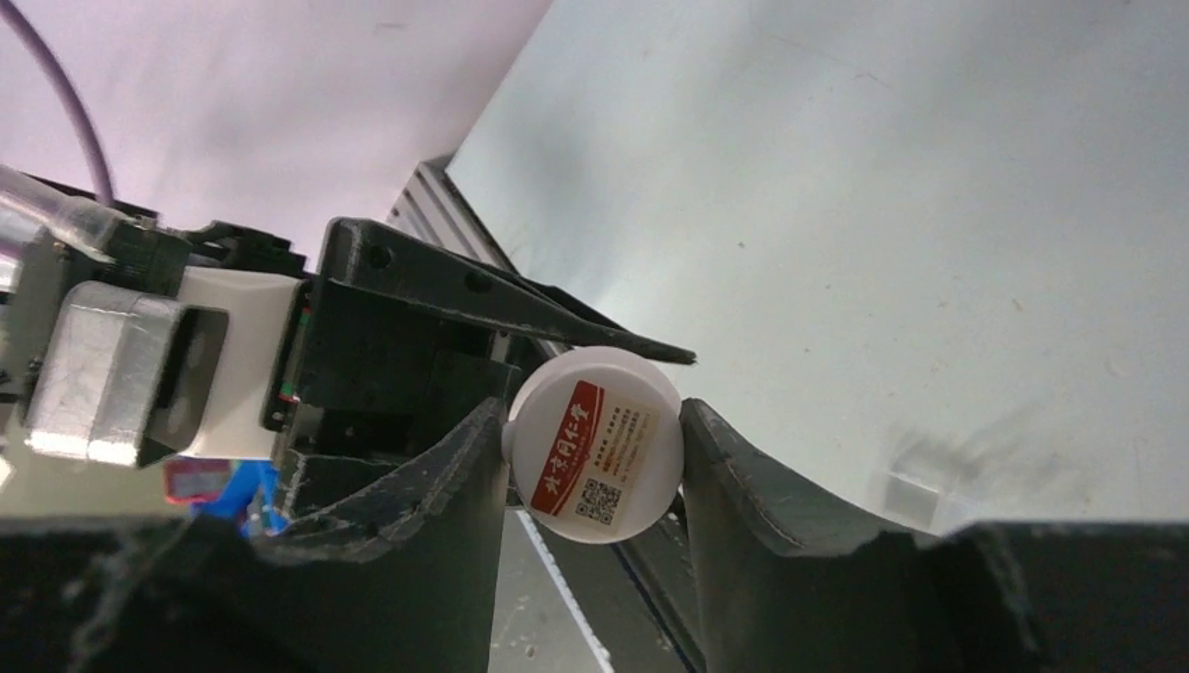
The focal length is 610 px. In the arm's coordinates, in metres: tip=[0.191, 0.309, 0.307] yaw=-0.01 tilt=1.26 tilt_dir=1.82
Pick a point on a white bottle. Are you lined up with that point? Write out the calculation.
White bottle: pixel (592, 433)
Spot straight below the gripper: (597, 408)
Error right in the picture ≈ 0.006 m
Error up in the picture ≈ -0.007 m
Picture right, in the arm's axes = (cos(yaw), sin(yaw)) = (cos(-0.01), sin(-0.01)) = (1.000, -0.010)
Picture up, in the arm's axes = (-sin(yaw), cos(yaw)) = (0.010, 1.000)
Move = error right × picture right + error up × picture up = 0.006 × (1.000, -0.010) + (-0.007) × (0.010, 1.000) = (0.006, -0.007) m
Goal = tip + move = (0.191, 0.309) + (0.006, -0.007) = (0.197, 0.302) m
Length of the move = √(0.006² + (-0.007)²) = 0.009 m
Lined up (within 0.02 m)? 0.009 < 0.02, so yes
